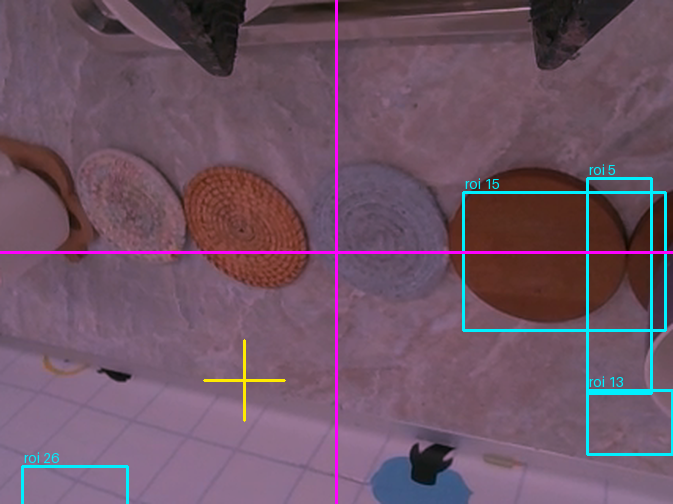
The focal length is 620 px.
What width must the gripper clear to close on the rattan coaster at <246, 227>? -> 108 millimetres
